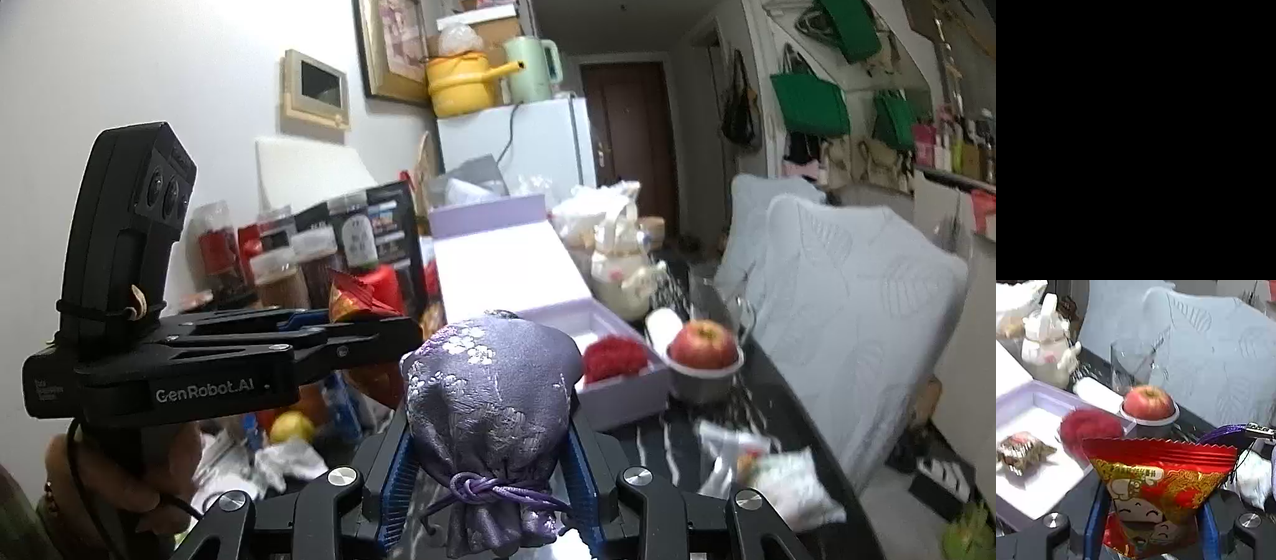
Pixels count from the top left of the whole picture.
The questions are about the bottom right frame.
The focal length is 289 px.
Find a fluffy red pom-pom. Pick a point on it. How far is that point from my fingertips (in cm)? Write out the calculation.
Where the fingertips would meet: at (1147, 465), depth ≈ 13.1 cm
Fluffy red pom-pom: at (1092, 429), depth ≈ 38.7 cm
Forward = object depth - fingertip depth = 38.7 - 13.1 = 25.6 cm
Right of the fingertips ≈ -7.7 cm
Down from the fingertips ≈ 1.9 cm
Straight-line distance = √(forward² + right² + down²) = √(25.6² + (-7.7)² + 1.9²) = 26.8 cm
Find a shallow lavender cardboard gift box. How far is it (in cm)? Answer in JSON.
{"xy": [1044, 491], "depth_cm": 35.4}
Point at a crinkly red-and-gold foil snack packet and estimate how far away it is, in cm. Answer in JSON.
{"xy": [1162, 491], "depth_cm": 8.8}
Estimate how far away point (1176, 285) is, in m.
2.516
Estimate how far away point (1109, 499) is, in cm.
9.6
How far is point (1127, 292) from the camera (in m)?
1.059
